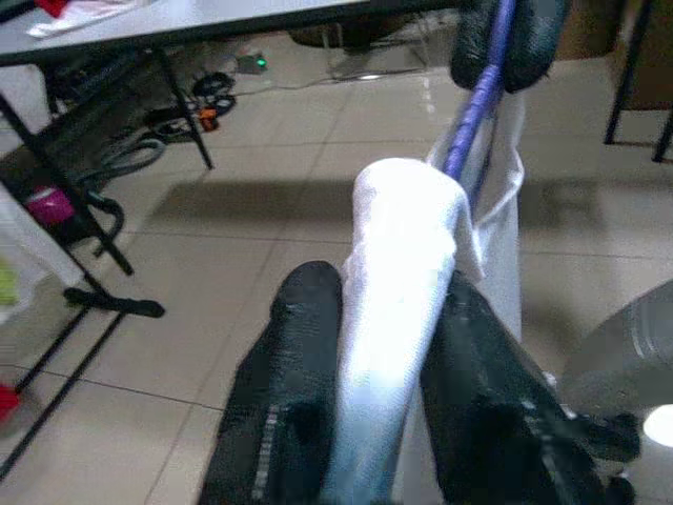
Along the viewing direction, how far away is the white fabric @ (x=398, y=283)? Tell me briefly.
That's 0.077 meters.

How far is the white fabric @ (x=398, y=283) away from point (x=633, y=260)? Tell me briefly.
Somewhere around 1.195 meters.

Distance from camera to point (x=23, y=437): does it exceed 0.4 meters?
yep

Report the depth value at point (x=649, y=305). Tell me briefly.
I'd estimate 0.397 meters.

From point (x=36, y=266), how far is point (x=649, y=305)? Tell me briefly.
Around 1.125 meters, point to point.

